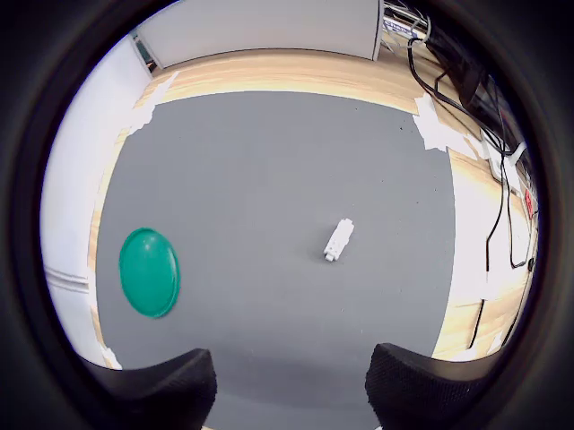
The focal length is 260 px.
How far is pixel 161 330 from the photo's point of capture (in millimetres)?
187

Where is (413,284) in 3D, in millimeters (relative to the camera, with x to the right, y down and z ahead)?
(100, 51, 176)

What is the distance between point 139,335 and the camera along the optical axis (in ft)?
0.612

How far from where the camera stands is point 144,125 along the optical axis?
0.806 feet

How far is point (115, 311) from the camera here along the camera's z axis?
195mm

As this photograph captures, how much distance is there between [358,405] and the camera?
153 millimetres

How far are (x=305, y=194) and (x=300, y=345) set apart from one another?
0.395 ft

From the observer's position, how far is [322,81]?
232mm

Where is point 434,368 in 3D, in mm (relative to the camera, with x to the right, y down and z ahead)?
(41, 42, 43)

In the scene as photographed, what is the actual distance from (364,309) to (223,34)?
14.00 inches

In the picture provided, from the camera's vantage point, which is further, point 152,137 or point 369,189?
point 152,137

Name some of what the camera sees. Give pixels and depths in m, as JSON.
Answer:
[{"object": "white terminal", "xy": [338, 240], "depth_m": 0.167}, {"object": "green lid", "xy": [150, 272], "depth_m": 0.197}]

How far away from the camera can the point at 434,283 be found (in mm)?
173

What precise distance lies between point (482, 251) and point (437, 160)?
0.110 m

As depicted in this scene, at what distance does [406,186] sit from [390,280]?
8.1 centimetres

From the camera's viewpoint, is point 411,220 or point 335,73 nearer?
point 411,220

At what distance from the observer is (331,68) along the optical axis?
0.237 meters
